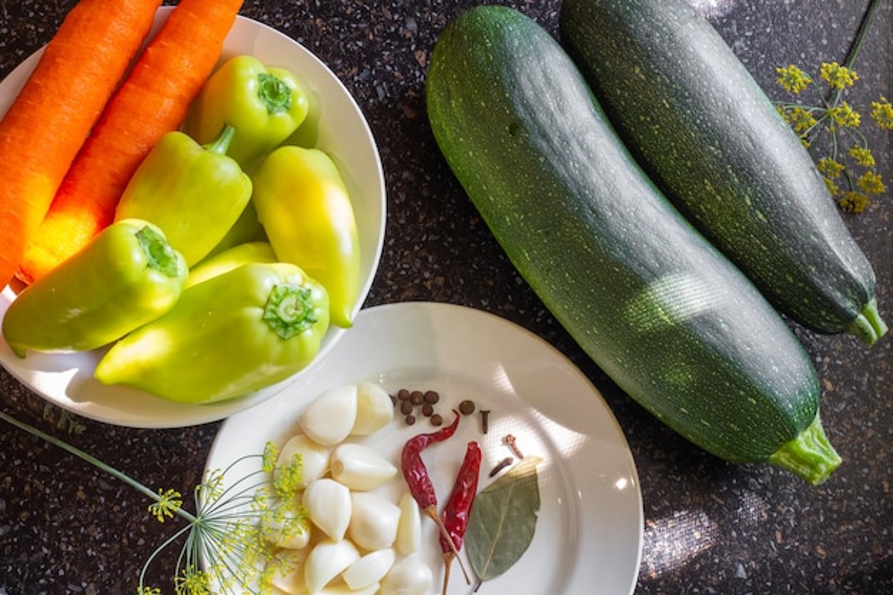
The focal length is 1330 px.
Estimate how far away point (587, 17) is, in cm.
61.8
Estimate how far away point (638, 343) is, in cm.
59.5
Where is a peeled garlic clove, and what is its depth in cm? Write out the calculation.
Location: (360, 467)
Opposite edges: (331, 458), (395, 474)
Span in pixels = √((395 − 331)² + (474 − 458)²) = 66 px
Real span ≈ 3.1 cm
Distance = focal length × real span ÷ span in pixels = 1330 × 3.1 ÷ 66 = 62.5 cm
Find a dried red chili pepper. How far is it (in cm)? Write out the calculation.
Location: (422, 477)
Opposite edges: (422, 434), (467, 575)
Span in pixels = √((467 − 422)² + (575 − 434)²) = 148 px
Real span ≈ 7.0 cm
Distance = focal length × real span ÷ span in pixels = 1330 × 7.0 ÷ 148 = 62.9 cm
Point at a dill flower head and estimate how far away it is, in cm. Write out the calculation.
Location: (836, 131)
Opposite edges: (795, 64), (868, 206)
Span in pixels = √((868 − 795)² + (206 − 64)²) = 160 px
Real span ≈ 7.9 cm
Distance = focal length × real span ÷ span in pixels = 1330 × 7.9 ÷ 160 = 65.7 cm
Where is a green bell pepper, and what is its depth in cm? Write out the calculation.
Location: (226, 337)
Opposite edges: (100, 380), (325, 300)
Span in pixels = √((325 − 100)² + (380 − 300)²) = 239 px
Real span ≈ 9.7 cm
Distance = focal length × real span ÷ span in pixels = 1330 × 9.7 ÷ 239 = 54.0 cm
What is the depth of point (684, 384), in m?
0.60
